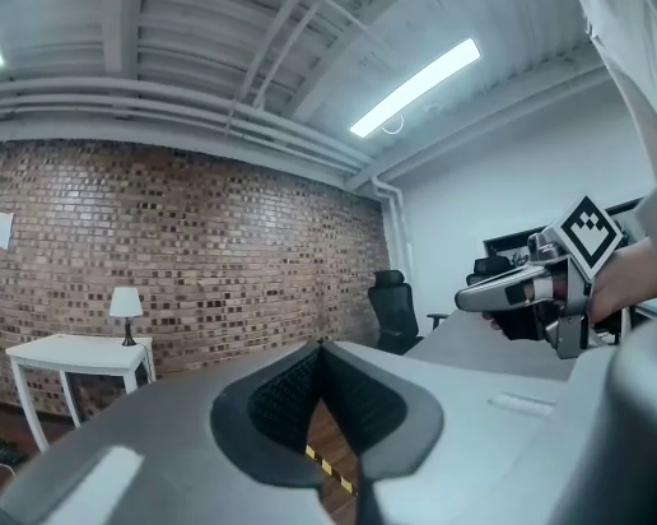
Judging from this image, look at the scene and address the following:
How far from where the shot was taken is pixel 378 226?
2.997 metres

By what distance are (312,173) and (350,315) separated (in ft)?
6.015

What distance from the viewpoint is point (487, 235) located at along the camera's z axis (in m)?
1.920

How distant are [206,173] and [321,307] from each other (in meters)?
1.771

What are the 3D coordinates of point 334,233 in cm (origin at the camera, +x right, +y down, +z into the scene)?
(7.2, -35.4, 235.1)

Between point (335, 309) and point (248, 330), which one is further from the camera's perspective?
point (335, 309)

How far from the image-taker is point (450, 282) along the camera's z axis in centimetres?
226.4

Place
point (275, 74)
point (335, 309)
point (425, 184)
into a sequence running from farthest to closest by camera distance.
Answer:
point (425, 184), point (335, 309), point (275, 74)

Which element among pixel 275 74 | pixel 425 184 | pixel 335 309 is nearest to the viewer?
pixel 275 74

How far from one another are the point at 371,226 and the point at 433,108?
1.785 metres

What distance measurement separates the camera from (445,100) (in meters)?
1.462

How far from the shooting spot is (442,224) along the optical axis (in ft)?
7.592

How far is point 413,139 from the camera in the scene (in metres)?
1.845

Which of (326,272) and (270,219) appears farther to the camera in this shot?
(326,272)

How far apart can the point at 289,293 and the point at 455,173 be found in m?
2.533

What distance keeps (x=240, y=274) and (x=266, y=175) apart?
1084 millimetres

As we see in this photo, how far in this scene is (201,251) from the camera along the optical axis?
1.383 metres

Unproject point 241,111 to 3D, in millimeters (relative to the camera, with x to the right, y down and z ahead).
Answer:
(-719, -1253, 1228)

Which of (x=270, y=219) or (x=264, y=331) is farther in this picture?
(x=270, y=219)

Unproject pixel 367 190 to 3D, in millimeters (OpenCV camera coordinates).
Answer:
(597, -1085, 2760)

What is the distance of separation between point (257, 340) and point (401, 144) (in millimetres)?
2587

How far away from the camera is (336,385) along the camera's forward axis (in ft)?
0.311

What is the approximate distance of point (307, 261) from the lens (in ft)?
6.691
